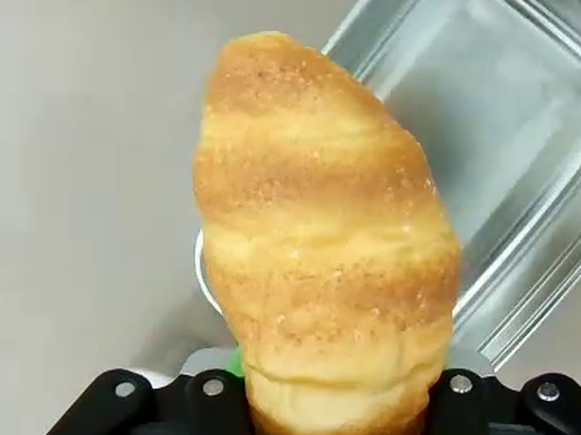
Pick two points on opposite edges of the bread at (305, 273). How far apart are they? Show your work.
Physical size ≈ 4.6 cm
Edges: (217, 300), (452, 230)
Apparent size = √((452 - 217)² + (300 - 230)²) = 245 px
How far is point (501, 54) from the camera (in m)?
0.234
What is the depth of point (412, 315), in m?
0.096
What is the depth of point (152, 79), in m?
0.259
